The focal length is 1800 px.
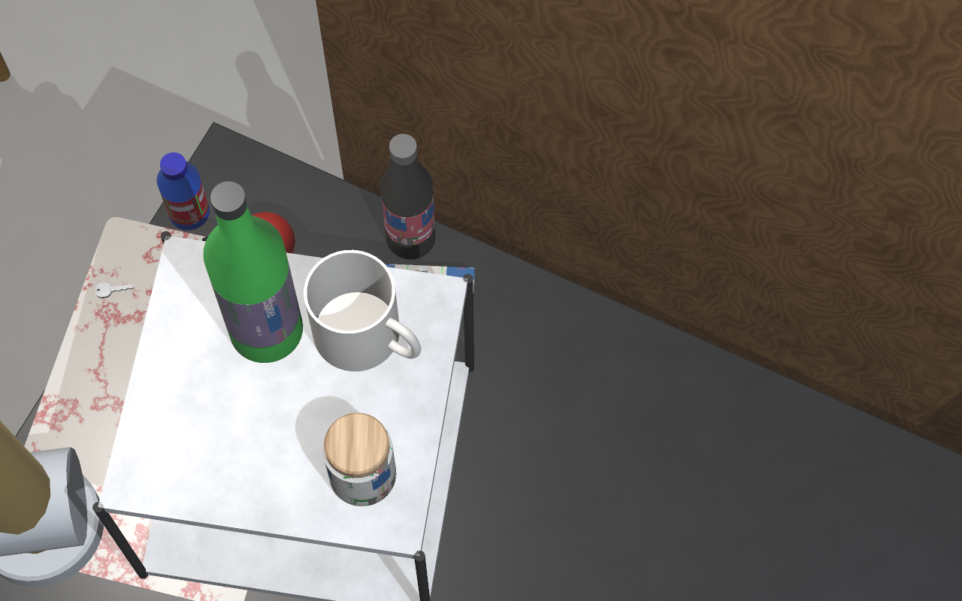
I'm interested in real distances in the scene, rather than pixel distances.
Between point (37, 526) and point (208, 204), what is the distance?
0.475 m

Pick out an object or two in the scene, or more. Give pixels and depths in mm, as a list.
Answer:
- jar (359, 459): 1684 mm
- bottle (183, 192): 2095 mm

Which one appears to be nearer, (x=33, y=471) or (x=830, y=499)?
(x=33, y=471)

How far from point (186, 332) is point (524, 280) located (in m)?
0.471

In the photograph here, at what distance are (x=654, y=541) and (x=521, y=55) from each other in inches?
26.17

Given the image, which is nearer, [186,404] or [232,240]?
[232,240]

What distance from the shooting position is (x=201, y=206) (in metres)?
2.144

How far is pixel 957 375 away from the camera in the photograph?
8.227 ft

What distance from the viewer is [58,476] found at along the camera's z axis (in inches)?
74.92

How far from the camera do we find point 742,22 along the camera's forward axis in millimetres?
2012

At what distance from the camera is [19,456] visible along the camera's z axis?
1.769 meters

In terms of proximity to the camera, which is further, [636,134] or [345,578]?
[636,134]

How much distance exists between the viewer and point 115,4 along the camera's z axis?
10.492ft

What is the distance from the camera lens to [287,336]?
1797mm

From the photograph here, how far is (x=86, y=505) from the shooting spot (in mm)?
2002

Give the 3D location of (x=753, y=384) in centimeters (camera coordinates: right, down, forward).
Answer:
(31.8, 9.8, 209.7)

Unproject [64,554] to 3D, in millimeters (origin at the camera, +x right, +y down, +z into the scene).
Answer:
(-459, 280, 1980)

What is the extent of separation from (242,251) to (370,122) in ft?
3.538
